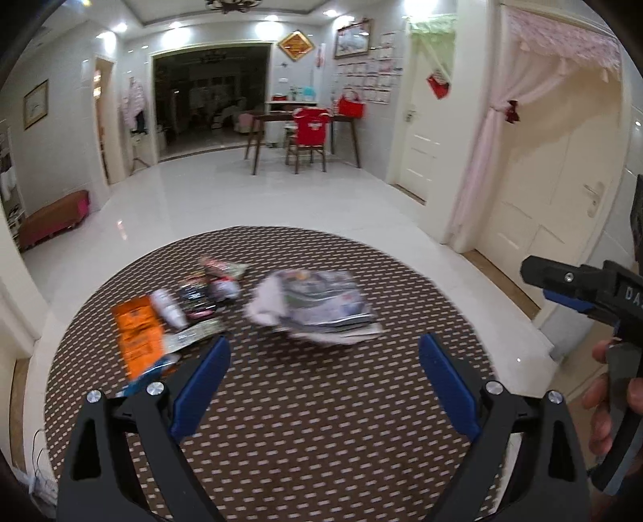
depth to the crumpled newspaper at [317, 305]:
25.6 cm.
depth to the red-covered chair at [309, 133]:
251.9 cm.
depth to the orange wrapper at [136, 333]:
21.9 cm.
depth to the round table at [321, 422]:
18.5 cm.
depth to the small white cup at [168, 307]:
24.2 cm.
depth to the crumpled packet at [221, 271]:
30.3 cm.
